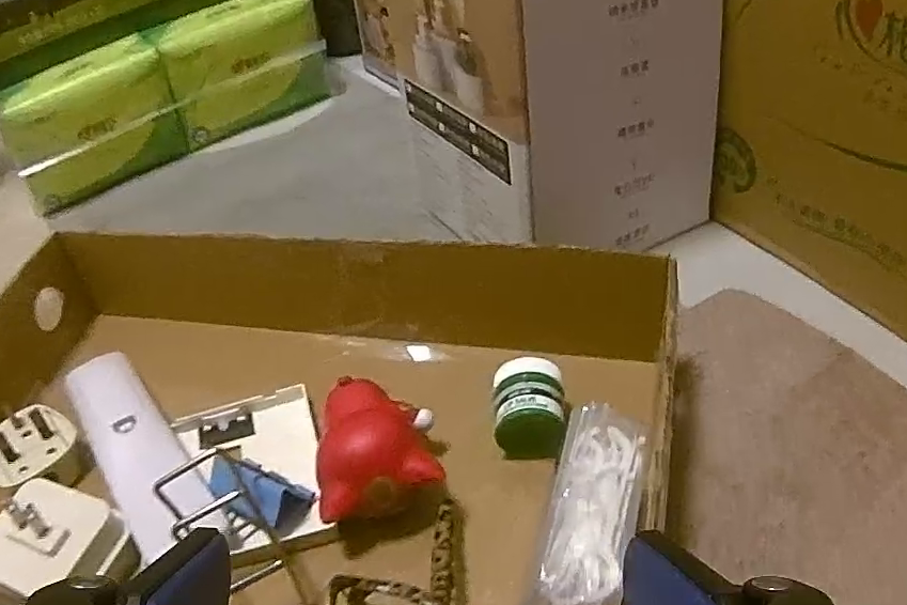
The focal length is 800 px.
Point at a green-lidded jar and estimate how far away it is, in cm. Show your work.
Position in the image: (530, 406)
Edges: (530, 356), (530, 461)
Apparent size = 461 − 356 = 105 px
Actual size ≈ 4.5 cm
Distance = focal length × actual size / apparent size = 800 × 4.5 / 105 = 34.3 cm
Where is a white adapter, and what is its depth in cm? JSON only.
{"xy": [44, 537], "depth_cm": 29.9}
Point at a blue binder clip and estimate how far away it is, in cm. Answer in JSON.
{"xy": [259, 493], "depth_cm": 32.3}
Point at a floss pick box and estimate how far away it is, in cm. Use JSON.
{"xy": [585, 522], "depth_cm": 25.1}
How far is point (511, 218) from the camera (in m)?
0.40
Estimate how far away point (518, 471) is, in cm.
34.0
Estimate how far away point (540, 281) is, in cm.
36.2
